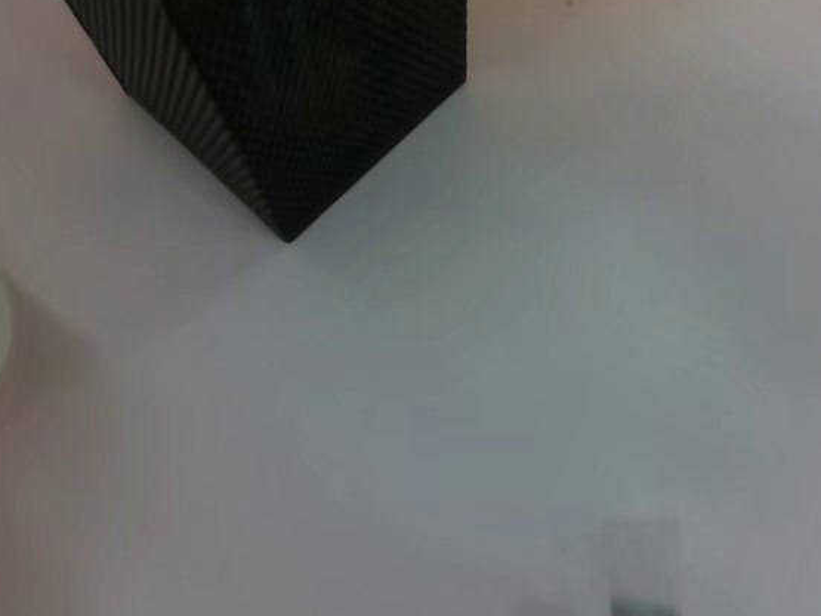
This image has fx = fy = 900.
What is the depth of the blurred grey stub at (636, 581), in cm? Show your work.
Physical span ≈ 1.6 cm
Edge pixels: (609, 582), (677, 580)
Span in the image = √((677 − 609)² + (582 − 580)²) = 68 px
Distance from the camera = focal length × physical span / span in the image = 900 × 1.6 / 68 = 21.2 cm
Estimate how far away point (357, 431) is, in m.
0.224
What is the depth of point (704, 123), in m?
0.249
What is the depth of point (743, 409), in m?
0.221
